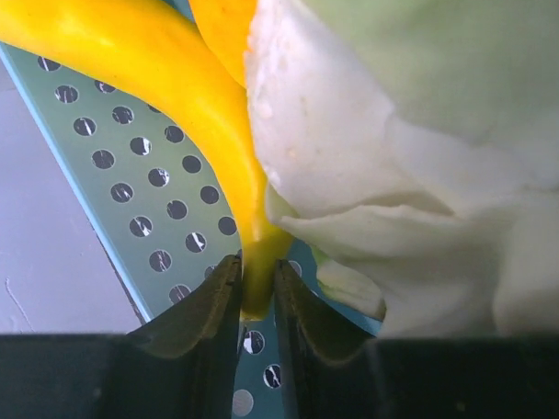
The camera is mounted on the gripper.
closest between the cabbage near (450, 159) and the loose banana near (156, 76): the cabbage
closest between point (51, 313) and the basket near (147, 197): the basket near (147, 197)
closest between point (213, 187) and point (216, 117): point (216, 117)
